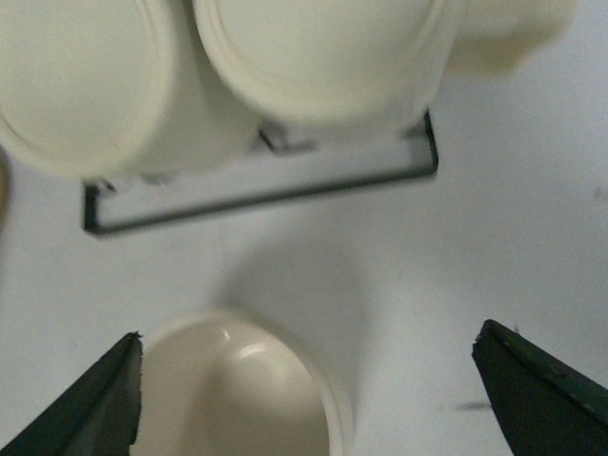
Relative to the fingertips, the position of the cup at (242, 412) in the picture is lower.
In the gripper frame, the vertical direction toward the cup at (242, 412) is down.
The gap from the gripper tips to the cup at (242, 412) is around 165 millimetres.
